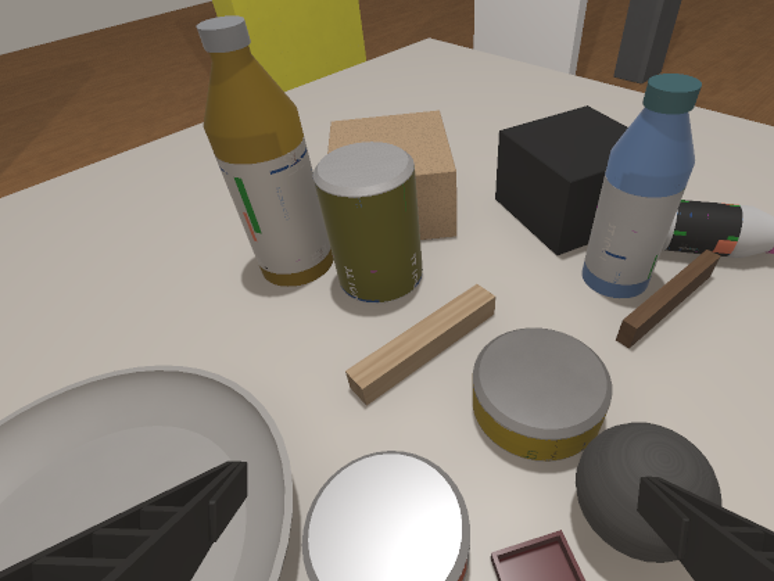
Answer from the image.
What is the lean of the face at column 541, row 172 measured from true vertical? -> 1°
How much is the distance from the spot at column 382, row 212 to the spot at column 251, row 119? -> 4.2 in
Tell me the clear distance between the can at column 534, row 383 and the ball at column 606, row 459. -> 0.3 in
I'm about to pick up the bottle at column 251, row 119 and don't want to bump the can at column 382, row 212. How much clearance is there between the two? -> 0.5 in
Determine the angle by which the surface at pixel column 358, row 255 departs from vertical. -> 0°
